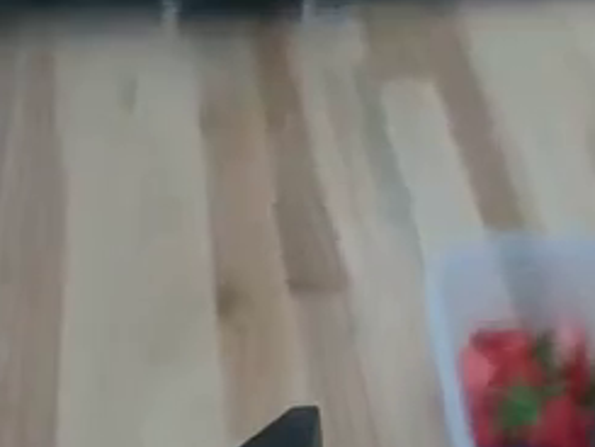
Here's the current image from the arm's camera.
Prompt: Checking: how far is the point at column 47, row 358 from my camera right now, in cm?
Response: ~45.1 centimetres

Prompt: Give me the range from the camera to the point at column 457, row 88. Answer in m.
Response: ~0.598 metres

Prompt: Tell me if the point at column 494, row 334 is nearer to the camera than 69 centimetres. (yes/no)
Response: yes

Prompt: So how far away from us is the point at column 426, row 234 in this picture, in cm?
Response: ~50.4 centimetres

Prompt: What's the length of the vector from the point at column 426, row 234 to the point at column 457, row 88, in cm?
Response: ~14.8 centimetres

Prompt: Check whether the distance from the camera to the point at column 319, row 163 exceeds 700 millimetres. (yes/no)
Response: no

